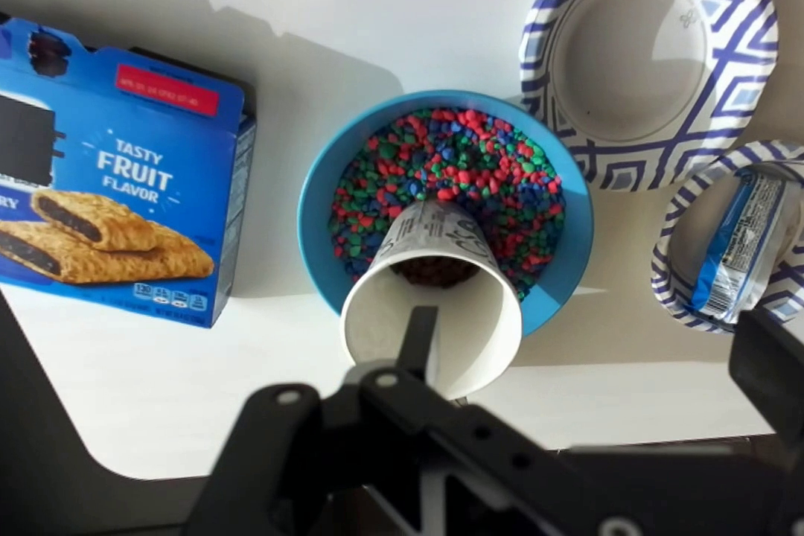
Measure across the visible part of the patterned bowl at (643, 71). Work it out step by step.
True span: about 14.2 cm
Edges: (522, 95), (760, 95)
Apparent span = 760 - 522 = 238 px
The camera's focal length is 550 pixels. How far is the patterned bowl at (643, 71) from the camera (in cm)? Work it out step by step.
Distance = focal length * true span / apparent span = 550 * 14.2 / 238 = 32.8 cm
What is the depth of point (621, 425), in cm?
50.9
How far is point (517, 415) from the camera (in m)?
0.494
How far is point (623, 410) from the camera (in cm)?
49.9
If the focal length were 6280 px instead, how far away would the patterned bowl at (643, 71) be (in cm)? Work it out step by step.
Distance = focal length * true span / apparent span = 6280 * 14.2 / 238 = 374.7 cm
